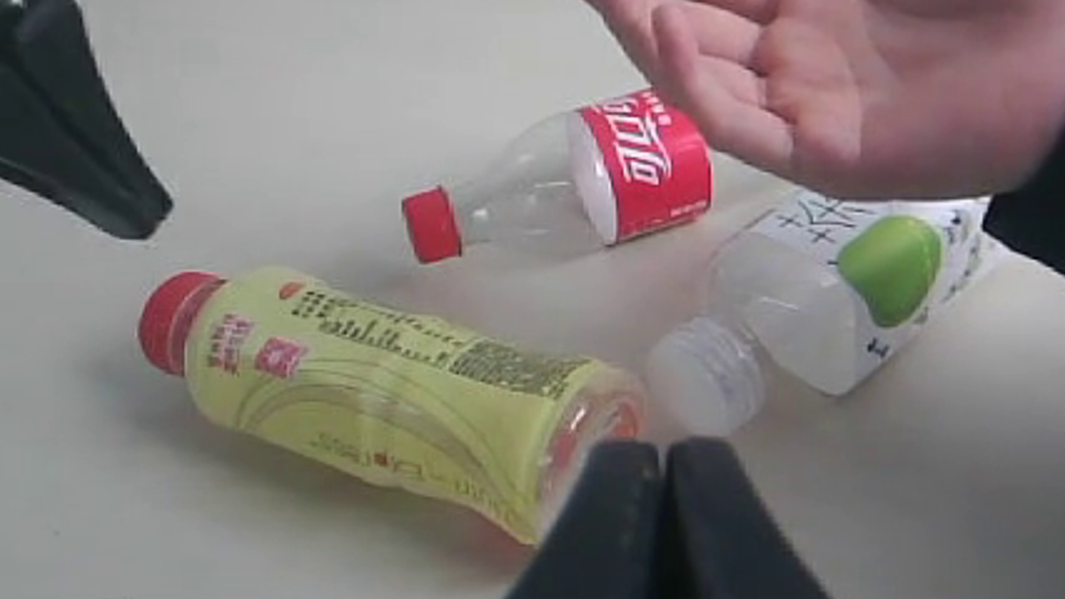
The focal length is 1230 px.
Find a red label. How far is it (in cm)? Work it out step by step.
Pixel: (649, 143)
Opposite edges: (634, 93), (670, 223)
Apparent span = sqrt((670 - 634)**2 + (223 - 93)**2) = 135 px
True span ~ 6.2 cm
Depth = focal length * true span / apparent span = 1230 * 6.2 / 135 = 56.5 cm
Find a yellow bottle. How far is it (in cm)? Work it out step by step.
Pixel: (422, 405)
Opposite edges: (352, 473), (413, 315)
Apparent span = sqrt((413 - 352)**2 + (473 - 315)**2) = 169 px
True span ~ 5.8 cm
Depth = focal length * true span / apparent span = 1230 * 5.8 / 169 = 42.2 cm
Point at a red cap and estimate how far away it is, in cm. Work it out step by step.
Pixel: (168, 318)
Opposite edges: (153, 363), (194, 272)
Apparent span = sqrt((194 - 153)**2 + (363 - 272)**2) = 100 px
True span ~ 3.7 cm
Depth = focal length * true span / apparent span = 1230 * 3.7 / 100 = 45.5 cm
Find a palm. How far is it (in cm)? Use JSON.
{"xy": [911, 73], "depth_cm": 32.3}
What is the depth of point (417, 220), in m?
0.529
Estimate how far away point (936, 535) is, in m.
0.415
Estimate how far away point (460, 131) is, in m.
0.667
